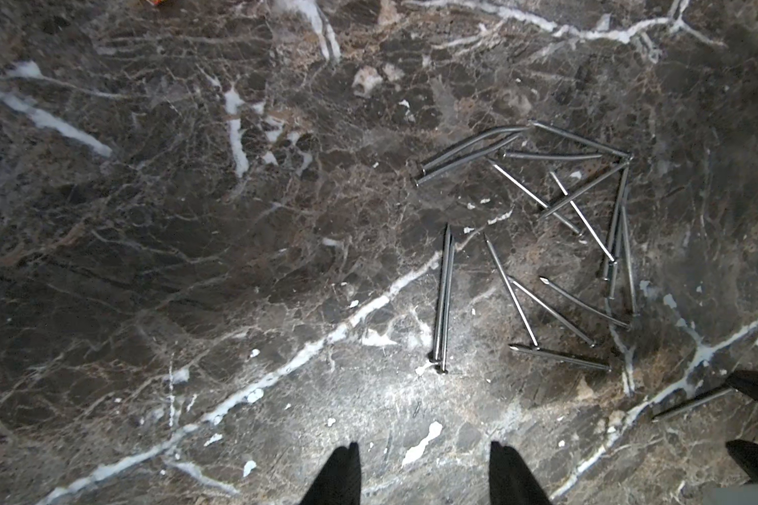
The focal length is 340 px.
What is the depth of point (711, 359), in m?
0.256
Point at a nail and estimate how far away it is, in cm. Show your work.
Position in the image: (497, 263)
Edge pixels: (483, 233), (536, 346)
Apparent size = sqrt((536 - 483)**2 + (346 - 233)**2) = 125 px
True size ~ 7.4 cm
Depth = focal length * true size / apparent size = 340 * 7.4 / 125 = 20.1 cm
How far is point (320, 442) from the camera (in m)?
0.187
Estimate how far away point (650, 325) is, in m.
0.240
